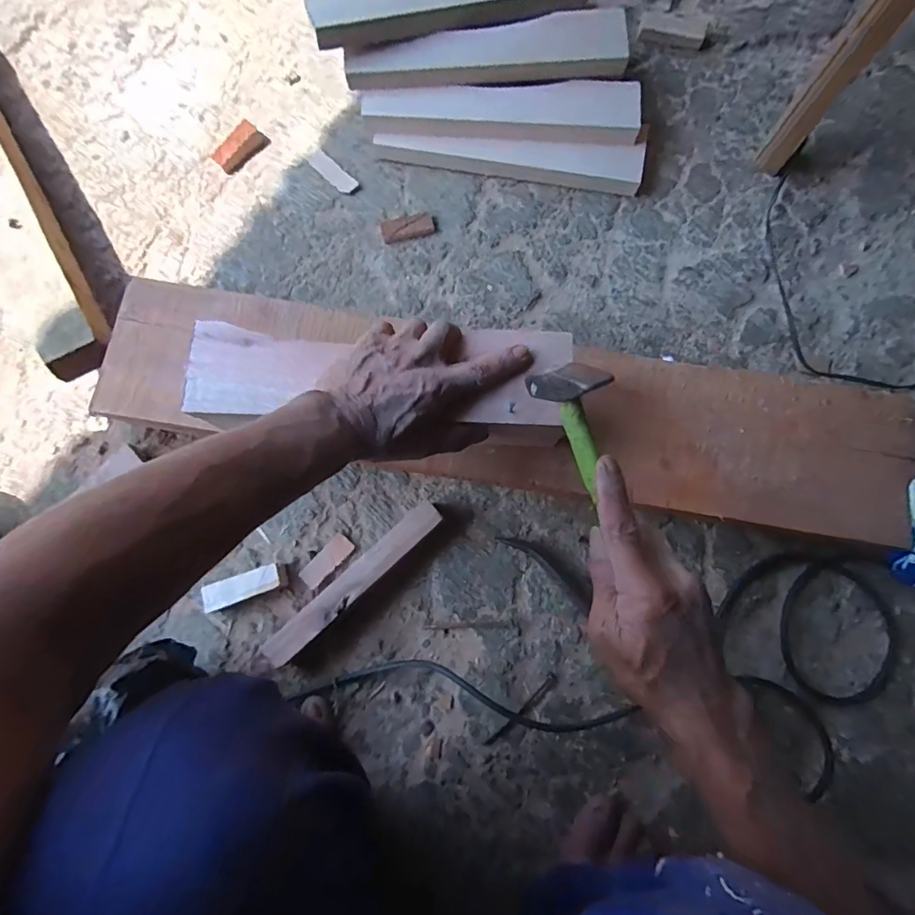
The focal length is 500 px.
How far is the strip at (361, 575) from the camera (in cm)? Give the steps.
Edges: (263, 662), (436, 507)
Real span ≈ 24.4 cm
Span in pixels = √((436 − 263)² + (662 − 507)²) = 232 px
Distance = focal length × real span ÷ span in pixels = 500 × 24.4 ÷ 232 = 52.6 cm
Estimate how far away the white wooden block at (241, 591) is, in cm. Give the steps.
Edges: (201, 602), (280, 575)
Real span ≈ 8.8 cm
Span in pixels = √((280 − 201)² + (602 − 575)²) = 83 px
Distance = focal length × real span ÷ span in pixels = 500 × 8.8 ÷ 83 = 53.0 cm
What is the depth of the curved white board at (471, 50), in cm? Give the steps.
Edges: (345, 59), (629, 41)
Real span ≈ 33.7 cm
Span in pixels = √((629 − 345)² + (59 − 41)²) = 285 px
Distance = focal length × real span ÷ span in pixels = 500 × 33.7 ÷ 285 = 59.1 cm
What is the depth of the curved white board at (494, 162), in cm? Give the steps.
Edges: (379, 157), (644, 168)
Real span ≈ 32.7 cm
Span in pixels = √((644 − 379)² + (168 − 157)²) = 265 px
Distance = focal length × real span ÷ span in pixels = 500 × 32.7 ÷ 265 = 61.7 cm
